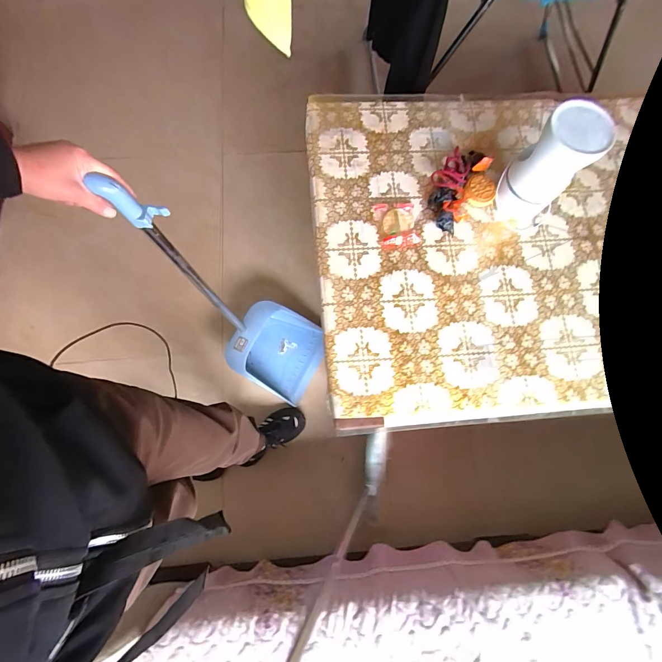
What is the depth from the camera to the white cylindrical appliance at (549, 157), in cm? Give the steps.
Edge pixels: (497, 217), (604, 109)
Real span parallel to the image plane ≈ 31.7 cm
Span in the image = √((604 - 497)² + (217 - 109)²) = 152 px
Focal length ≈ 340 px
Distance from the camera = focal length × real span / span in the image = 340 × 31.7 / 152 = 70.9 cm
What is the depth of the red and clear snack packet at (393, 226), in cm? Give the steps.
Edge pixels: (391, 203), (400, 248)
Real span parallel to the image plane ≈ 10.5 cm
Span in the image = √((400 - 391)² + (248 - 203)²) = 46 px
Distance from the camera = focal length × real span / span in the image = 340 × 10.5 / 46 = 77.6 cm
